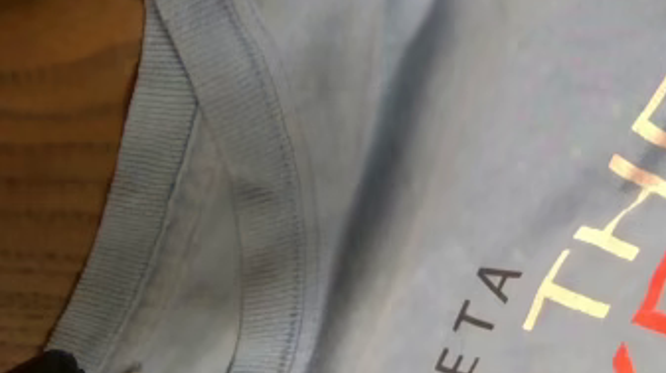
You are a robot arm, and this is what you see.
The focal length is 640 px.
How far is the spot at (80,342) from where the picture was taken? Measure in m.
0.176
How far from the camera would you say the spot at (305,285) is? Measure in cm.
18.6
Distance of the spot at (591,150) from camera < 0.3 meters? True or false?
true
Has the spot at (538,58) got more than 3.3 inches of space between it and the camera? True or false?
true
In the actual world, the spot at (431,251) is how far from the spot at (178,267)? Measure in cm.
7.2
